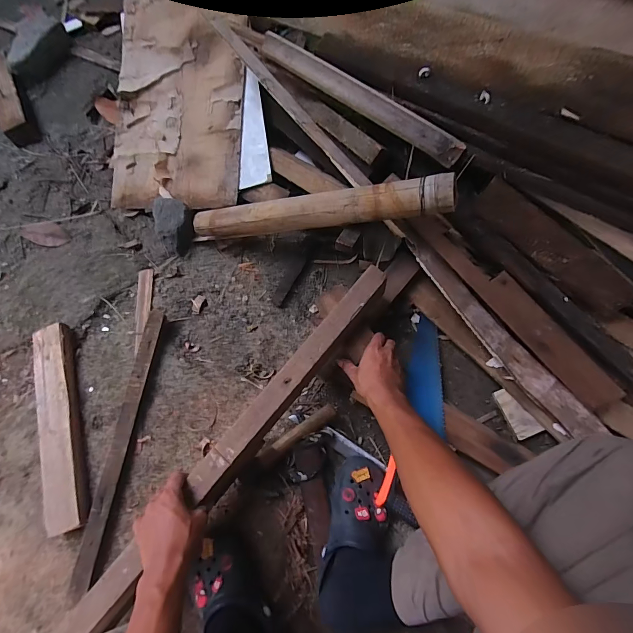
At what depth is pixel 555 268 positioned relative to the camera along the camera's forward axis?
648mm

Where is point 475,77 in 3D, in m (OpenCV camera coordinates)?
(0.281, -0.424, 0.639)

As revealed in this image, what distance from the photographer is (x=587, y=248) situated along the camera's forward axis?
63.4 centimetres

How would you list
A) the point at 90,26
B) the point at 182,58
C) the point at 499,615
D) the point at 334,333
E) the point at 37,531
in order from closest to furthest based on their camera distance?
the point at 499,615, the point at 334,333, the point at 37,531, the point at 182,58, the point at 90,26

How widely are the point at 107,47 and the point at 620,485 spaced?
4.886ft

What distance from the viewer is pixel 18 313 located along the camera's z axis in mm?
815

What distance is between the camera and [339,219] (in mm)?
664

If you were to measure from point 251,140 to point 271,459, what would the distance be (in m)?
0.682

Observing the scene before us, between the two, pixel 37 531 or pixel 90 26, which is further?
pixel 90 26

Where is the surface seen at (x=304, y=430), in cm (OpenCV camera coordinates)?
(-2.2, 21.6, 68.1)

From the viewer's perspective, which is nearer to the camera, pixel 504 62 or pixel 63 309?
pixel 504 62

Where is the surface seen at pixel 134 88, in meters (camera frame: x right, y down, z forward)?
(-0.442, -0.553, 0.876)

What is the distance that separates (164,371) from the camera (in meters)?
0.745

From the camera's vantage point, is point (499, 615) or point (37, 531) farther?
point (37, 531)

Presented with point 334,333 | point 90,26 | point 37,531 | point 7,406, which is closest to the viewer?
point 334,333

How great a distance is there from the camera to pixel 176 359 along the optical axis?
2.487 ft

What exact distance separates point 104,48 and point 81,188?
48.5 centimetres

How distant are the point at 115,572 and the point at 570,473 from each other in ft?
1.937

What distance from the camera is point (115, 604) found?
1.568 feet

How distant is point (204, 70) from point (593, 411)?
107.5 centimetres

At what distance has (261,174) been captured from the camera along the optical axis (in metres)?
0.817

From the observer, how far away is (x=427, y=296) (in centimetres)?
74.4

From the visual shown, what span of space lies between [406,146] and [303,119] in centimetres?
20.8
